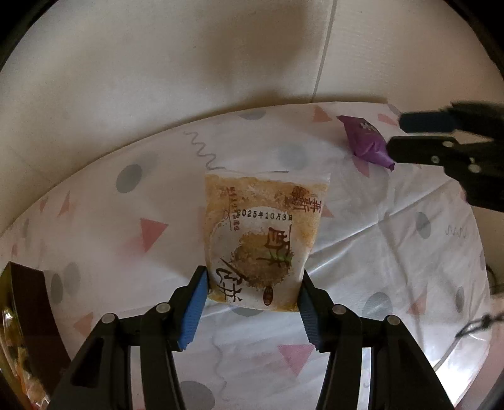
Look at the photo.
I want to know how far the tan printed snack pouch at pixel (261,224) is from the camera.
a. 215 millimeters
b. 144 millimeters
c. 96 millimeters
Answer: c.
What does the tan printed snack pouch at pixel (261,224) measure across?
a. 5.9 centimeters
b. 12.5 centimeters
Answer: a.
